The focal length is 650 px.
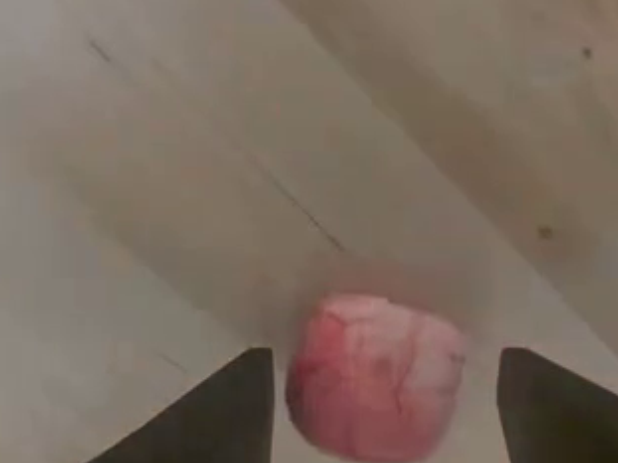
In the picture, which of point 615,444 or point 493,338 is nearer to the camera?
point 615,444

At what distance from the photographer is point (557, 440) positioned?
0.268ft

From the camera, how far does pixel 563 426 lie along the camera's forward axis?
80 mm

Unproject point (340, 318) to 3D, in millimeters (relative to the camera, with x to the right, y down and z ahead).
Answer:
(5, 14, 104)

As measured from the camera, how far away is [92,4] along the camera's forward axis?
9.5 cm

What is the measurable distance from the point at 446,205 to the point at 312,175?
0.02 m

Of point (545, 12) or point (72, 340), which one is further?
point (72, 340)

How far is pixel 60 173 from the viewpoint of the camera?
0.344 feet

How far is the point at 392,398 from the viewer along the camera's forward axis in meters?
0.10

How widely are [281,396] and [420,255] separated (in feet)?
0.12

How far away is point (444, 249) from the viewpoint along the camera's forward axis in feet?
0.36

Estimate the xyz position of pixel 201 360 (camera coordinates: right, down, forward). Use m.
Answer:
(-0.019, 0.024, 0.118)

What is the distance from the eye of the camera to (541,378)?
0.09 metres

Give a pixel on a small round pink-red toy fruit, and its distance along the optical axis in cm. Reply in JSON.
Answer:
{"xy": [376, 386], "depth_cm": 10.1}

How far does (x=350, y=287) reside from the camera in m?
0.11

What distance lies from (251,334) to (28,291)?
3.9 centimetres

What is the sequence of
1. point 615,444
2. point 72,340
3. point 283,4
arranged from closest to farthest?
point 615,444 → point 283,4 → point 72,340

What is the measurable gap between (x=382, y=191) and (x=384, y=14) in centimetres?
2.7
